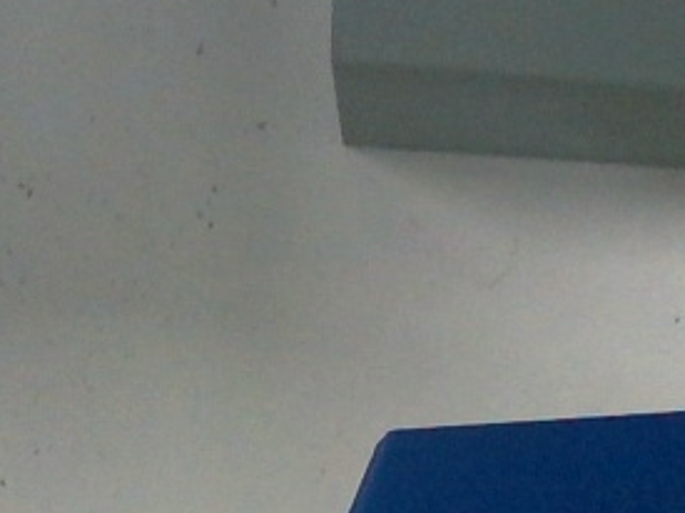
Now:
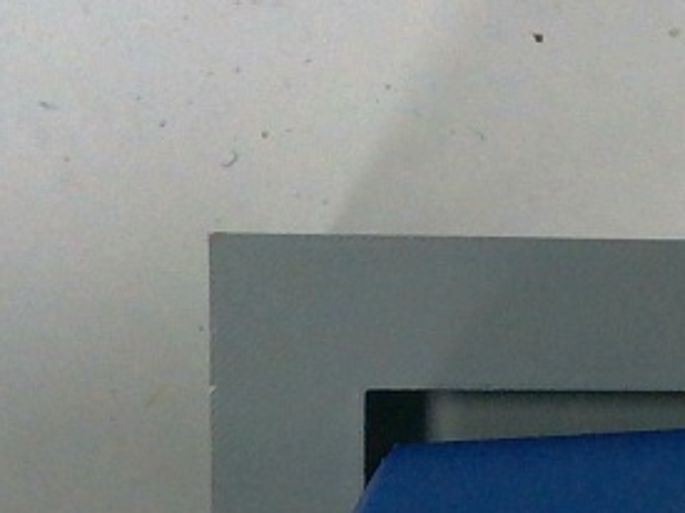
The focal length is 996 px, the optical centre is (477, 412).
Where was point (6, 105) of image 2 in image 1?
out of view
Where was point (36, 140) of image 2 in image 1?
out of view
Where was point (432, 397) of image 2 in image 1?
out of view
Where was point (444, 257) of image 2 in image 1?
out of view
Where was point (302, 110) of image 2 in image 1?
out of view
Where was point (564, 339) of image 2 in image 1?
out of view
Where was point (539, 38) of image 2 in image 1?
out of view
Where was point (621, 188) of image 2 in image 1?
out of view
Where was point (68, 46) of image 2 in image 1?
out of view
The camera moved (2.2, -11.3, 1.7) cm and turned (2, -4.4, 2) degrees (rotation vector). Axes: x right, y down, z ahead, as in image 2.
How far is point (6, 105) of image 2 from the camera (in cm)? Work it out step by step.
Match in image 1: out of view, so can't triangulate
Depth: about 20.0 cm
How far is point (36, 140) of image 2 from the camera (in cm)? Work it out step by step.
Match in image 1: out of view, so can't triangulate
Depth: about 20.1 cm
